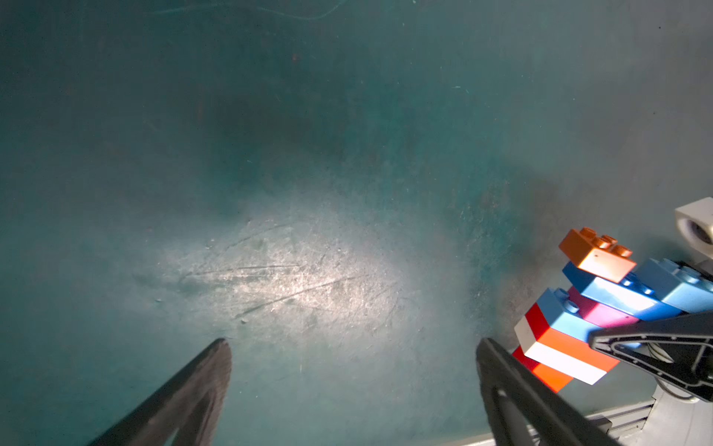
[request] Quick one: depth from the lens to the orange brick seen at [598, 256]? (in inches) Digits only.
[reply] 6.8
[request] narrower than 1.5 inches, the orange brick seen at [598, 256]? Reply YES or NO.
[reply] YES
